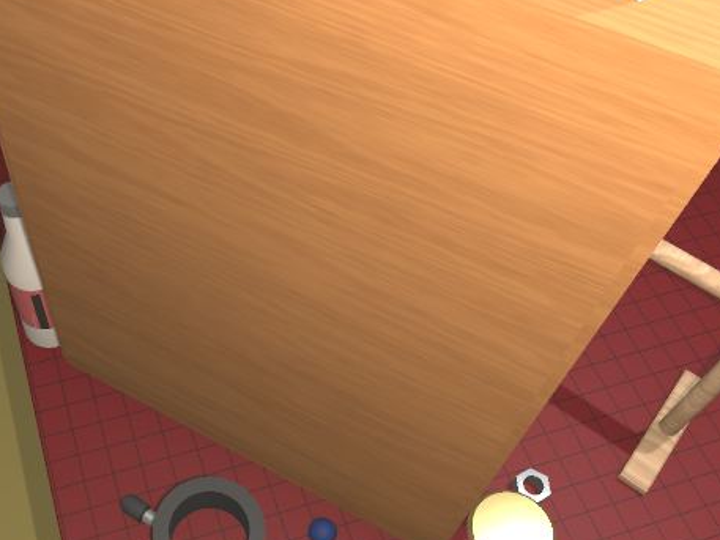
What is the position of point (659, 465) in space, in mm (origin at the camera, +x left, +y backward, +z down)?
(-305, -967, 202)

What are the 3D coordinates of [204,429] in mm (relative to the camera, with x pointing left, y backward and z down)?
(161, -910, 165)

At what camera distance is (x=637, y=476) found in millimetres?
956

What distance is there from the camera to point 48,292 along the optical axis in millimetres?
831

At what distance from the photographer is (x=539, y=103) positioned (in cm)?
42.9

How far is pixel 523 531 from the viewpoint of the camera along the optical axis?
880 mm

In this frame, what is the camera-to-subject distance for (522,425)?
646 millimetres

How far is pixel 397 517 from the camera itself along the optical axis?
2.800 feet

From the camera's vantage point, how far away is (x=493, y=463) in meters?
0.704

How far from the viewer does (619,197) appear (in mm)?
451

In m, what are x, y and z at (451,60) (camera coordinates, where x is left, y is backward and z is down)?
(-0.041, -0.431, -0.097)

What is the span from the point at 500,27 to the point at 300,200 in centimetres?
19.0

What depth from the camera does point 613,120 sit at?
42.0 centimetres
